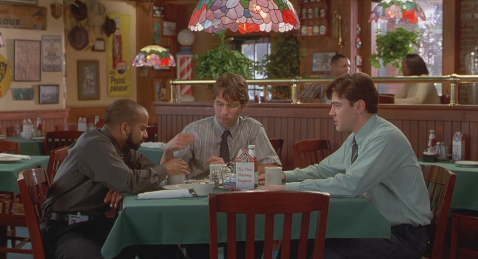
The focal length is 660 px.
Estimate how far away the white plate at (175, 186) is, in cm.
331.6
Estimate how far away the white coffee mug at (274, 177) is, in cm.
326.0
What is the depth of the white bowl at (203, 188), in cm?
307.6
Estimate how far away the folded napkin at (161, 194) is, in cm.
302.7
